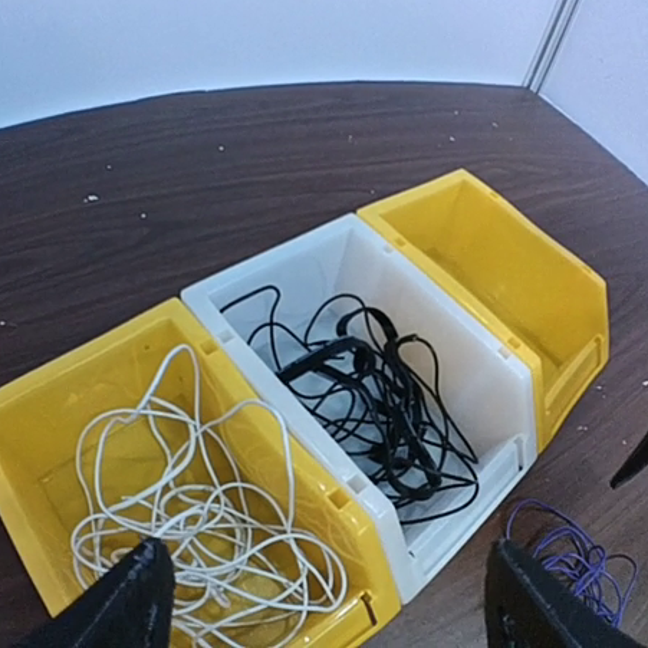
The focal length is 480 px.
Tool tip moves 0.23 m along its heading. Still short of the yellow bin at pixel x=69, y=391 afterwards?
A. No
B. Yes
A. No
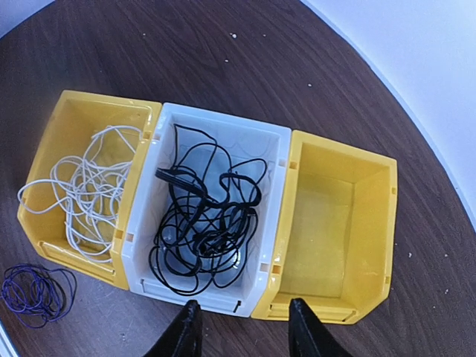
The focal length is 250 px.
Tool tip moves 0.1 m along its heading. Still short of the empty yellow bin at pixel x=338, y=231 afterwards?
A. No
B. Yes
B. Yes
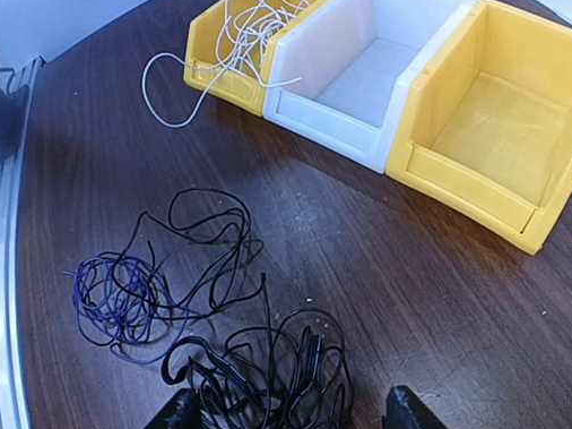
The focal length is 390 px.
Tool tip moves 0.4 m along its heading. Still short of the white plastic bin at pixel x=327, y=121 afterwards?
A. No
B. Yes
A. No
